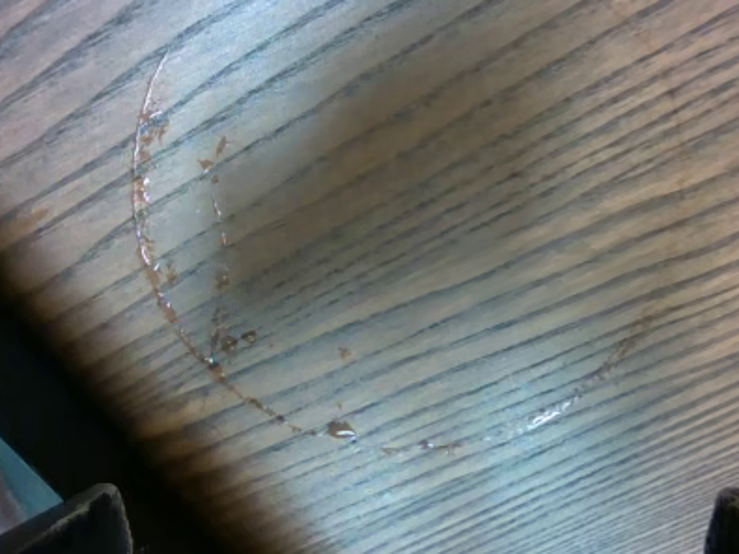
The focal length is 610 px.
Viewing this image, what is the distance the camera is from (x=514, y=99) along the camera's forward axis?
157 millimetres

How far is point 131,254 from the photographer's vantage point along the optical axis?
17.1 cm

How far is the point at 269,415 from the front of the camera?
0.621 feet

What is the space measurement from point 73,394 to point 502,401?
0.421 ft

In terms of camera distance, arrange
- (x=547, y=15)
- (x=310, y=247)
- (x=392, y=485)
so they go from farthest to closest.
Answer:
(x=392, y=485) → (x=310, y=247) → (x=547, y=15)

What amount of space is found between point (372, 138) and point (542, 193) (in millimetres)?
49

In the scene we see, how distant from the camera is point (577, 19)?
151 mm

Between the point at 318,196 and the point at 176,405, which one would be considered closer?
the point at 318,196

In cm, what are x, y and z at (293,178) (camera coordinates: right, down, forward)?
(-2.0, -2.6, 16.4)

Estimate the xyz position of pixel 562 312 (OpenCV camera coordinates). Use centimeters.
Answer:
(5.8, 1.1, 17.8)

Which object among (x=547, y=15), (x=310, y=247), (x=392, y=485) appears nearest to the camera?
(x=547, y=15)

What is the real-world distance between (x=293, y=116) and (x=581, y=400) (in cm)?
12.2

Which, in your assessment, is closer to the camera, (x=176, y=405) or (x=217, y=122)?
(x=217, y=122)

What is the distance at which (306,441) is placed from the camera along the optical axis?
19.3 cm

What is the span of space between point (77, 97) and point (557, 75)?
12.1cm

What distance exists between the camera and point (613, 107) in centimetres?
15.8

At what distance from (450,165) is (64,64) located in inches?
3.91

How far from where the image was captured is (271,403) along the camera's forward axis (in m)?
0.19

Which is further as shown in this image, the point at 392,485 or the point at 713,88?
the point at 392,485

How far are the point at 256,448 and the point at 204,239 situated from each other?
69 mm

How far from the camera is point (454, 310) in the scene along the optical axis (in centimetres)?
17.7

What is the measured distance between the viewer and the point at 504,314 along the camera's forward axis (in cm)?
17.8

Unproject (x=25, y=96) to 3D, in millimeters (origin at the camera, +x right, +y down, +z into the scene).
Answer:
(-85, -45, 158)
